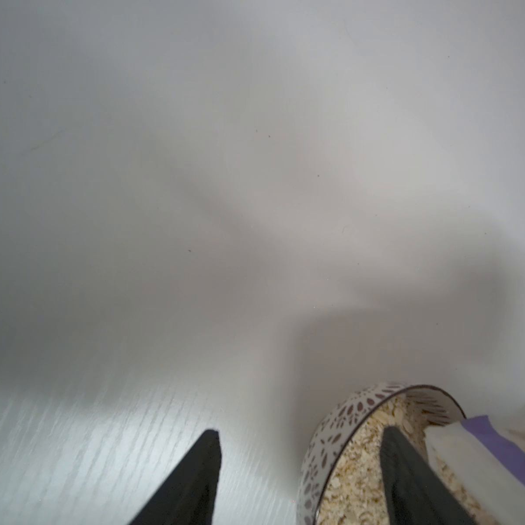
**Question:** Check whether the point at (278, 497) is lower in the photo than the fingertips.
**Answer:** yes

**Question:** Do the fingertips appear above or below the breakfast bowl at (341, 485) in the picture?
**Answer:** above

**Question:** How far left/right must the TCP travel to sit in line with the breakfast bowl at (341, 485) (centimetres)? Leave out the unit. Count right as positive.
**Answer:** 1.9

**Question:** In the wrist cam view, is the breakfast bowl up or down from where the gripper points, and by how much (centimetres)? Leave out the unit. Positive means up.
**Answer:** -7.7

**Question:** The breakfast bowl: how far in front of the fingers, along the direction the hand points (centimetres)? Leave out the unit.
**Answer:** 2.7

